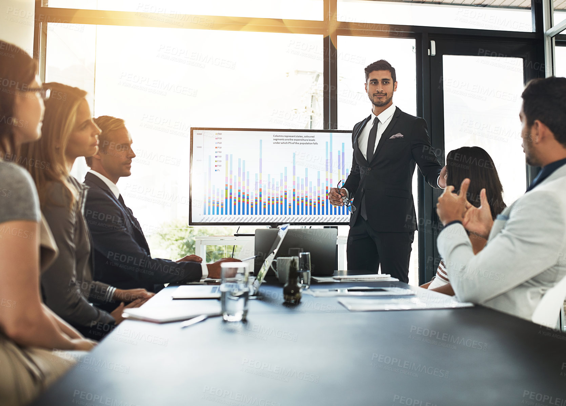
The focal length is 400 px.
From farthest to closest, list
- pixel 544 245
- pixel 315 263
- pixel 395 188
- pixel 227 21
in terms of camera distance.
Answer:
pixel 227 21
pixel 395 188
pixel 315 263
pixel 544 245

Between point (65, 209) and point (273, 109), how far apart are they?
7.36 feet

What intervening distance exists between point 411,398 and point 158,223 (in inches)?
116

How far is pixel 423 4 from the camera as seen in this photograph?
3.52 meters

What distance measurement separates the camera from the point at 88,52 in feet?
10.6

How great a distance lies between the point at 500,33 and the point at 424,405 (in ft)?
12.6

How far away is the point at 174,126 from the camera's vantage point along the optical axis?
324 centimetres

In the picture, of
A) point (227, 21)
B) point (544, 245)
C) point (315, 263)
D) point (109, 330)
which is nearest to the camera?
point (544, 245)

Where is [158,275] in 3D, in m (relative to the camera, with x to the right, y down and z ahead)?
(-0.54, 0.32, 1.74)

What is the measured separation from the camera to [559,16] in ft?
11.3

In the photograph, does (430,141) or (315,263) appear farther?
(430,141)

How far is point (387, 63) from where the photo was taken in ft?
9.70

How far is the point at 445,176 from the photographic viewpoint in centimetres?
257

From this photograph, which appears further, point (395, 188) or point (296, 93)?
point (296, 93)

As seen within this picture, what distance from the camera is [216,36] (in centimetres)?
332

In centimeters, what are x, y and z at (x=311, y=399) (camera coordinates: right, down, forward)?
(4, 26, 54)

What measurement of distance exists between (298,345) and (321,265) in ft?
3.69

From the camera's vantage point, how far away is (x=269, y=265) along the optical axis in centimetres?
147

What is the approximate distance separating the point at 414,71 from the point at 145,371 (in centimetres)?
345

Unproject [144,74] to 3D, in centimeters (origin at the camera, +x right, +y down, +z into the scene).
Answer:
(-113, -105, 327)

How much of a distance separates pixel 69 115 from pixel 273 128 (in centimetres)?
176

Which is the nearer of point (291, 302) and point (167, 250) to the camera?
point (291, 302)

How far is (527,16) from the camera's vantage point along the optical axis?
3.61 m
